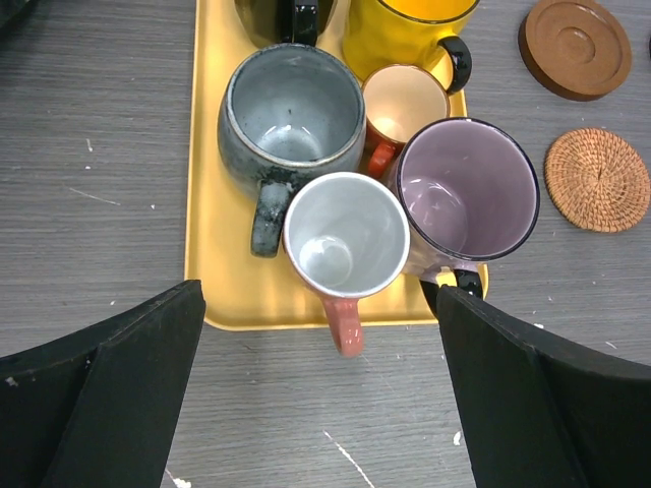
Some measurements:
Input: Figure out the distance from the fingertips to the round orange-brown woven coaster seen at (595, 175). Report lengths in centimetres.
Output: It's 31.9 cm.
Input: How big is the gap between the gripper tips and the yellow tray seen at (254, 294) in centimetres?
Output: I estimate 14.4 cm.
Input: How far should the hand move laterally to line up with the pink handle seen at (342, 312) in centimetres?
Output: Approximately 1.1 cm right.
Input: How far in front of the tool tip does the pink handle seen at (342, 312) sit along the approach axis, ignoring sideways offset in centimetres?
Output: About 2.9 cm.
